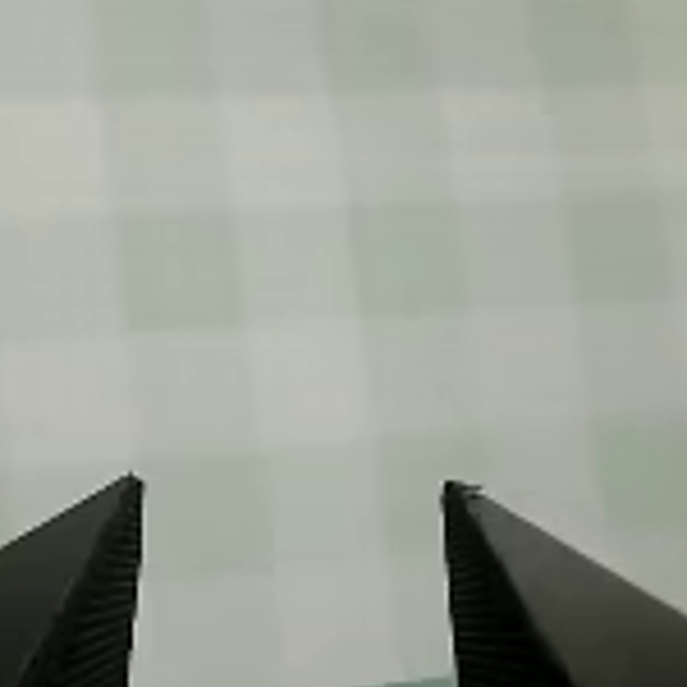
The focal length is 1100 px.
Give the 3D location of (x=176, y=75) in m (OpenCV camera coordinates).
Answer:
(-0.055, -0.088, 0.360)

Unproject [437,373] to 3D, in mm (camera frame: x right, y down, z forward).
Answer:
(31, 10, 369)

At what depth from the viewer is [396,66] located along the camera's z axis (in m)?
0.38

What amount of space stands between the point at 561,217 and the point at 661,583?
13.1 centimetres

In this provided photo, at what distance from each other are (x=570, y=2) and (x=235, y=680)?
0.857ft

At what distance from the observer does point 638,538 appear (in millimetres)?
380

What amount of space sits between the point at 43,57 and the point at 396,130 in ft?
0.39

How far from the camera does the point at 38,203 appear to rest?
13.51 inches

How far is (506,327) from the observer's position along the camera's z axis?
1.236 ft

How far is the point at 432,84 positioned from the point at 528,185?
48 mm

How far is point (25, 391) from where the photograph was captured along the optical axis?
0.34 m

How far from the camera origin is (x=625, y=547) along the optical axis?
1.242 ft

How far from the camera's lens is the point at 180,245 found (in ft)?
1.16

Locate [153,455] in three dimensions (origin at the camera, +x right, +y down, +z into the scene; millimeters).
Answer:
(-59, 35, 342)

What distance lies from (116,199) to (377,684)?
0.18m

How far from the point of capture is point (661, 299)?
39.3 cm

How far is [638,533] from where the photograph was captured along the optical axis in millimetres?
380

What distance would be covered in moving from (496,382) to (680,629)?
0.950 feet
